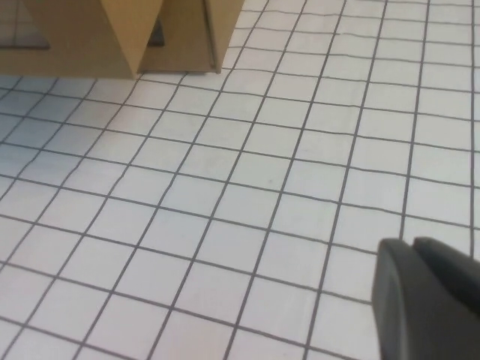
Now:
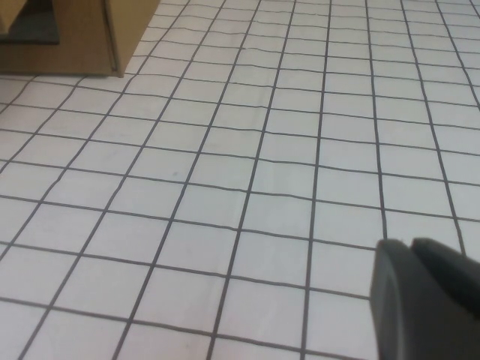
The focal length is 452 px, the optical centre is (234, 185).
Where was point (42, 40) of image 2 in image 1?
[148, 42]
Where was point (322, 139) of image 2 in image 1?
[415, 144]
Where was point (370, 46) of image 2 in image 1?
[474, 27]
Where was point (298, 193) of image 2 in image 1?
[388, 207]
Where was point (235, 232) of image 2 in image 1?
[326, 246]
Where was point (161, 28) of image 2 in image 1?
[255, 11]
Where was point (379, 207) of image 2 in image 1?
[469, 225]
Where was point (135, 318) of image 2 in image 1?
[240, 324]
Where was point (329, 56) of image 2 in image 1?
[428, 41]
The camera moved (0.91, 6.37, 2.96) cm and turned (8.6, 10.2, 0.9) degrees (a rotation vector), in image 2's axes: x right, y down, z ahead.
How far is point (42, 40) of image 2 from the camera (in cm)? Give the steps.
Match in image 1: (148, 42)
Lens distortion: small
With the camera's turn undone = (148, 42) rotated by (-8.6, -10.2, -0.9) degrees = (64, 111)
Shift in y = 111 - 40 = 71 px
Pixels from centre = 111 - 185 = -74 px
Depth = (focal length * move down - pixels from centre * move ahead) / shift = (452 * 6.37 - (-74) * 2.96) / 71 = (2879.24 - (-219.04)) / 71 = 3098.28 / 71 = 43.6 cm
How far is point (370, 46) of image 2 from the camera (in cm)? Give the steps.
Match in image 1: (474, 27)
Lens distortion: small
With the camera's turn undone = (474, 27) rotated by (-8.6, -10.2, -0.9) degrees = (370, 106)
Shift in y = 106 - 46 = 60 px
Pixels from centre = 106 - 185 = -79 px
Depth = (focal length * move down - pixels from centre * move ahead) / shift = (452 * 6.37 - (-79) * 2.96) / 60 = (2879.24 - (-233.84)) / 60 = 3113.08 / 60 = 51.9 cm
